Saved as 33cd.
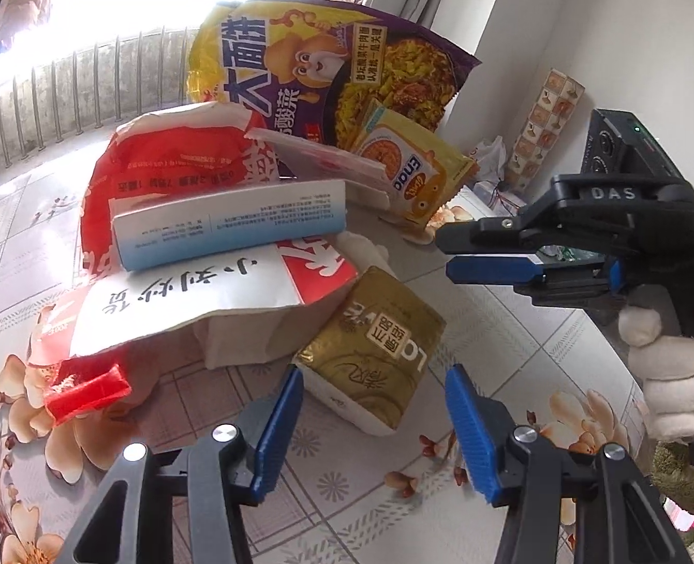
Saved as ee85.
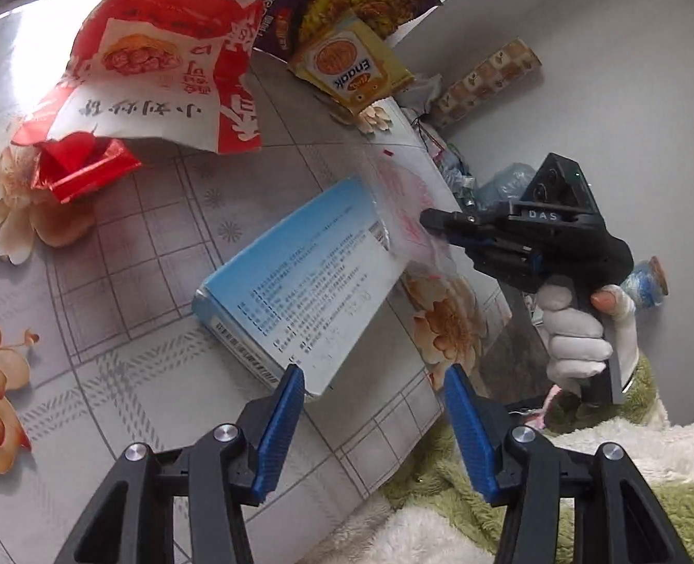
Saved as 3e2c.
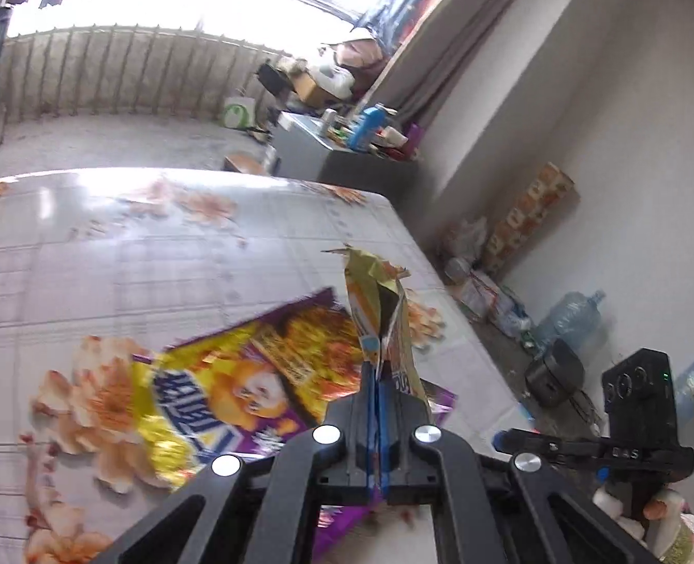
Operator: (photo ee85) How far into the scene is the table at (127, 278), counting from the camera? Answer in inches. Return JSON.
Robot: {"value_in": 5.1}
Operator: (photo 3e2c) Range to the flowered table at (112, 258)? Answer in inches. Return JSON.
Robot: {"value_in": 9.1}
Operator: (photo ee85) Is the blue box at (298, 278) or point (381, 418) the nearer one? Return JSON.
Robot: {"value": "blue box at (298, 278)"}
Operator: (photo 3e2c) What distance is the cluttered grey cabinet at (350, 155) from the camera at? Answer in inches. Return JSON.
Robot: {"value_in": 39.9}
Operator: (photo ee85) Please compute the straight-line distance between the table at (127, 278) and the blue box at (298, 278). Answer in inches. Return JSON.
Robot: {"value_in": 3.5}
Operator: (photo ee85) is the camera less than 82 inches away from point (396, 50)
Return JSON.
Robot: {"value": true}
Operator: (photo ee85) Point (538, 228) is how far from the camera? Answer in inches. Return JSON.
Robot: {"value_in": 7.1}
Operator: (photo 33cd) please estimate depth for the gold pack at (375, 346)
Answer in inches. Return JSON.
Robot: {"value_in": 5.6}
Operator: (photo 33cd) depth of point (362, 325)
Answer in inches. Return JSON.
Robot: {"value_in": 5.7}
